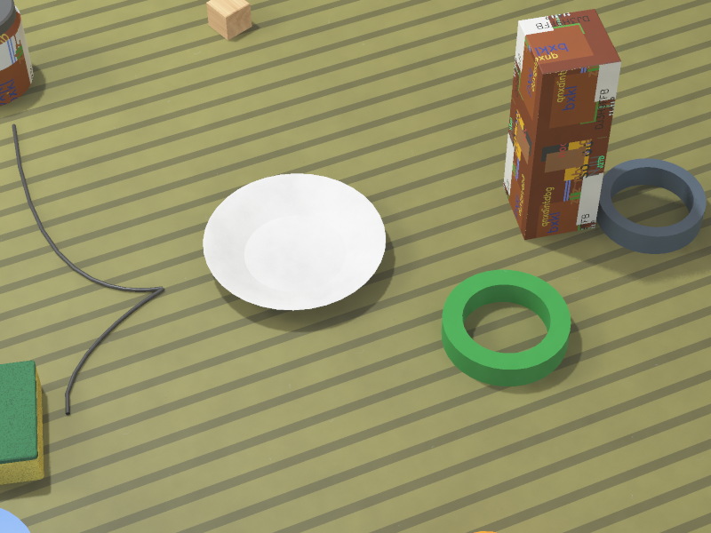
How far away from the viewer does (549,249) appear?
1.424 meters

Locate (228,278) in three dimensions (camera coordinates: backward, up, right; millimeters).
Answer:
(-1381, -11, -112)

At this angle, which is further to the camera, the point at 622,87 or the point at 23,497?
the point at 622,87

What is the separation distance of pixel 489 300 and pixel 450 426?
0.138 m

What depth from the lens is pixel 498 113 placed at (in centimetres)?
154.1

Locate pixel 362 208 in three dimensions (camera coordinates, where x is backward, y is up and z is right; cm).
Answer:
(-143.3, 5.4, 0.6)

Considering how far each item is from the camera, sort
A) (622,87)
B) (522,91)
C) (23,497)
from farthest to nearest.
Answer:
(622,87) → (522,91) → (23,497)

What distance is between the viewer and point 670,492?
1.253 m

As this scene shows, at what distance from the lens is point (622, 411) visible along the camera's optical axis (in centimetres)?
130.5

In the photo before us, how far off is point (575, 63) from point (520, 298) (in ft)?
0.717

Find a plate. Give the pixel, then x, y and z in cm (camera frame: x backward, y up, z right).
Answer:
(294, 242), at (-142.7, 2.2, -5.6)

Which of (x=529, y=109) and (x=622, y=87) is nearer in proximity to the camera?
(x=529, y=109)

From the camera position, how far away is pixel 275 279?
1.398 m

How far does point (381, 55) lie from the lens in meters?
1.598

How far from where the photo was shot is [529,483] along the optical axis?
126.0 centimetres

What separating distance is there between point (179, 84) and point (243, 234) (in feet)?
0.733

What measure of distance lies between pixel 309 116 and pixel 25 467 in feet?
1.570

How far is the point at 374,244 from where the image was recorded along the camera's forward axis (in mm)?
1405
